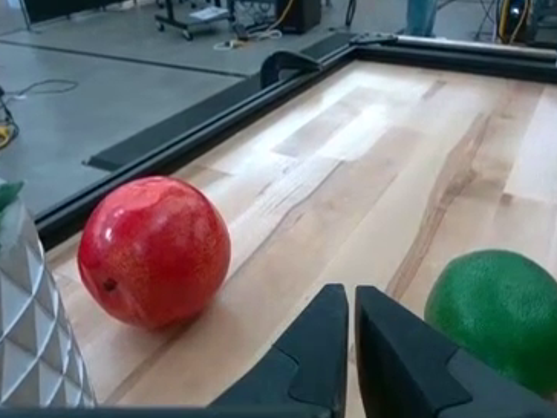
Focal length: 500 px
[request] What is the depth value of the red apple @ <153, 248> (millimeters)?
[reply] Approximately 251 millimeters.
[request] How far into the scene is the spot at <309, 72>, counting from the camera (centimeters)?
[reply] Approximately 69.1 centimeters.
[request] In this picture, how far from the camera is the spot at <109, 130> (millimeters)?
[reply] Approximately 2943 millimeters.
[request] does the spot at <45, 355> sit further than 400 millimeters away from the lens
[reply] No.
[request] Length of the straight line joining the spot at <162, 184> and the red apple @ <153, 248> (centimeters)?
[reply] Approximately 4.1 centimeters.
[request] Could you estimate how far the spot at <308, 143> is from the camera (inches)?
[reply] Approximately 19.9 inches.
